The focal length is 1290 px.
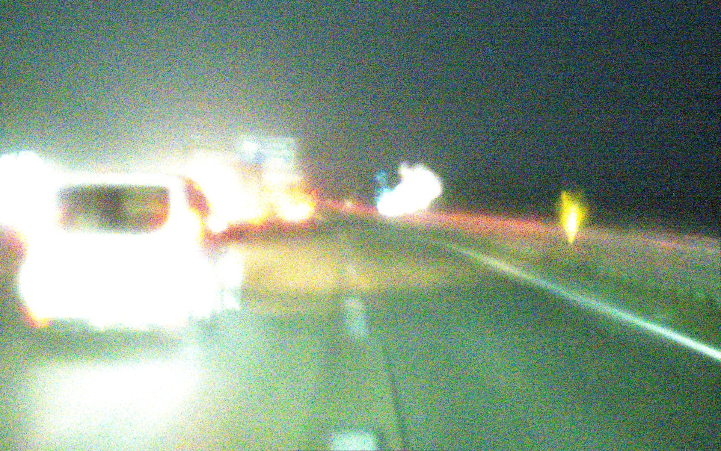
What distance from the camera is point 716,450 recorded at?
8145 mm

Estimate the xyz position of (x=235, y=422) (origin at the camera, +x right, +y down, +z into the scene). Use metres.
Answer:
(-0.84, 1.37, 8.80)

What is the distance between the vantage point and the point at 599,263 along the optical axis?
26.8 m

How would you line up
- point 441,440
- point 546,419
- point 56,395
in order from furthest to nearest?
point 56,395 > point 546,419 > point 441,440

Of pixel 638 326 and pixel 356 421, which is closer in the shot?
pixel 356 421

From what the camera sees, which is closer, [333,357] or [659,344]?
[333,357]

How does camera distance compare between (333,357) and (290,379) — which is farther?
(333,357)

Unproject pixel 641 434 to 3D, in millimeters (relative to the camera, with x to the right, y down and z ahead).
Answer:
(1882, 1405, 8530)

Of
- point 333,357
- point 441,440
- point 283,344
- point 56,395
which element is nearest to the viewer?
point 441,440

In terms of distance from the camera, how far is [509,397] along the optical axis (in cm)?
1028

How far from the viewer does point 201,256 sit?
12.2 m

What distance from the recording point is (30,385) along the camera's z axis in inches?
437

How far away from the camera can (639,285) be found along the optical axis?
21.3 m

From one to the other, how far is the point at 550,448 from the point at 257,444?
1851mm

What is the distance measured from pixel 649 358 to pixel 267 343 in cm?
387

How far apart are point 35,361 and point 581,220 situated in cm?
1734

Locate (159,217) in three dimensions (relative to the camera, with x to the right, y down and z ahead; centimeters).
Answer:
(-175, -3, 1133)

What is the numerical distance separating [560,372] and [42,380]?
4636 mm

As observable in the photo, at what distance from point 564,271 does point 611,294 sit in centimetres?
497

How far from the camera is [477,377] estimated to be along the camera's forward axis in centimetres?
1116

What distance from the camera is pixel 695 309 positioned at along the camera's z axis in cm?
1643

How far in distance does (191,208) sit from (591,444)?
16.6 feet

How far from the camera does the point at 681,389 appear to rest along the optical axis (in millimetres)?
10784
